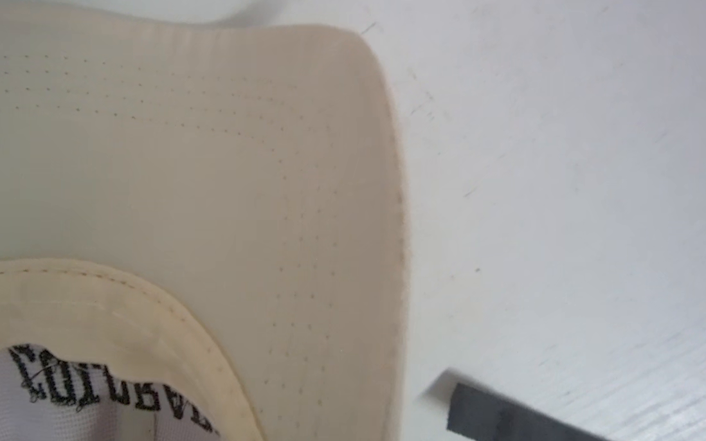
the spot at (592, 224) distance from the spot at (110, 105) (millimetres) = 147
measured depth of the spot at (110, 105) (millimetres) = 125
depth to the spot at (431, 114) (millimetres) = 136
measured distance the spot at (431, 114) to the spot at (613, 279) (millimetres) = 71
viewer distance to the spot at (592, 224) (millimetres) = 136
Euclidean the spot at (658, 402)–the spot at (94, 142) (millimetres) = 184
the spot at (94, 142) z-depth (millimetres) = 121
